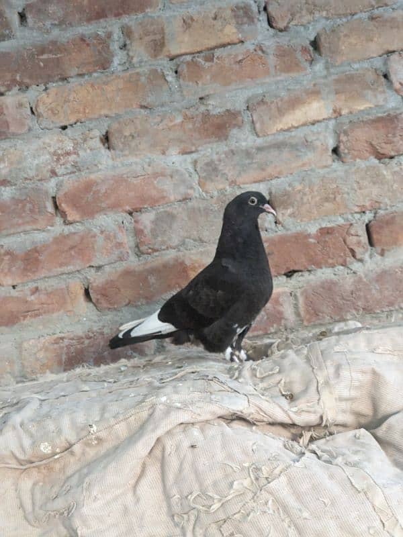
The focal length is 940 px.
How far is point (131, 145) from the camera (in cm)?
148.1
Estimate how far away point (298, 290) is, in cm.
148.4
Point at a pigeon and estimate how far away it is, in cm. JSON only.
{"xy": [217, 290], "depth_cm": 143.1}
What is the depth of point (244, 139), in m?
1.48
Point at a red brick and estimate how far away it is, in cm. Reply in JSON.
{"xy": [121, 192], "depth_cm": 147.5}
